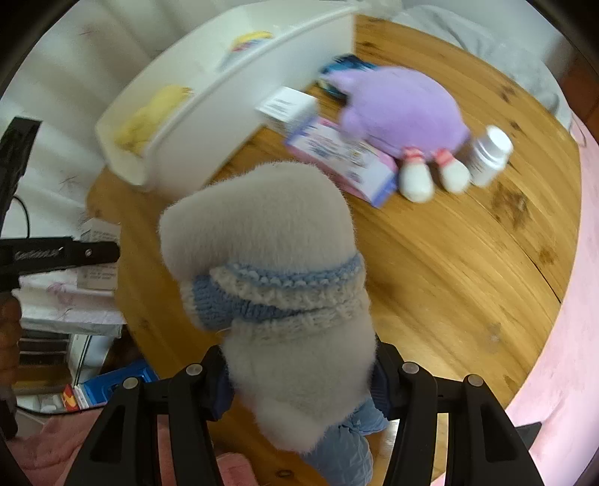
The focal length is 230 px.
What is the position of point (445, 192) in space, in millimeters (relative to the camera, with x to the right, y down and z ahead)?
(134, -66, 181)

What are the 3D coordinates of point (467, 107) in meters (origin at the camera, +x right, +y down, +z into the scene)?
(0.211, -0.199, 0.189)

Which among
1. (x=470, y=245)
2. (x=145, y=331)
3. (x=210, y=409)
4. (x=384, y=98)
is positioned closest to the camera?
(x=210, y=409)

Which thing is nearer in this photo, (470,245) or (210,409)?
(210,409)

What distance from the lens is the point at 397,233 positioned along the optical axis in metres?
0.185

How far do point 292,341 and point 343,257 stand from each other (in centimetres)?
3.2

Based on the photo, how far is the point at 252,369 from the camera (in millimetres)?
74

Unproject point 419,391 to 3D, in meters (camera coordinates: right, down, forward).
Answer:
(0.038, 0.043, 0.061)

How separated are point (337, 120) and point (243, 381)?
251 mm

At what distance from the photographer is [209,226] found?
0.067 metres

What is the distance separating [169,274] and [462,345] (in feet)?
1.001

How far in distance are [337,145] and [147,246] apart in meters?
0.250

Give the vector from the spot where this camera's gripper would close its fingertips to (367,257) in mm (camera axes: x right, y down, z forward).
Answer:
(52, -41, 58)

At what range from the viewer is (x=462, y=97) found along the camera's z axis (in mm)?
192

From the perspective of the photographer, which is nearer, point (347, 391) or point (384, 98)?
point (347, 391)

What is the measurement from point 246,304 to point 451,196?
206 millimetres

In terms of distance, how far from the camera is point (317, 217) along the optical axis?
0.226 feet

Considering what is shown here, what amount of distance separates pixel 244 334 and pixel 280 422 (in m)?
0.038

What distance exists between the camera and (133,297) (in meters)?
0.243

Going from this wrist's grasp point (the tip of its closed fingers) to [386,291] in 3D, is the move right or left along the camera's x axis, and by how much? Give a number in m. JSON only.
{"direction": "right", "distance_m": 0.067}

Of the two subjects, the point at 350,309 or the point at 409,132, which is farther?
the point at 409,132

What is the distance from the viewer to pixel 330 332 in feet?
0.241

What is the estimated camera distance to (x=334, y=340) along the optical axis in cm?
7.4

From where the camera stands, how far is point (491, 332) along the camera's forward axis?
0.151 meters

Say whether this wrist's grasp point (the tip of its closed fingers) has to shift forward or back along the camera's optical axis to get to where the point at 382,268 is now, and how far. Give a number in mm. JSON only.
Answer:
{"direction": "forward", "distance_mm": 54}

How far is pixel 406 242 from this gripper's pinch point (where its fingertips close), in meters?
0.115

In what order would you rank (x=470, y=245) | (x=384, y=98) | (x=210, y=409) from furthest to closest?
1. (x=470, y=245)
2. (x=384, y=98)
3. (x=210, y=409)
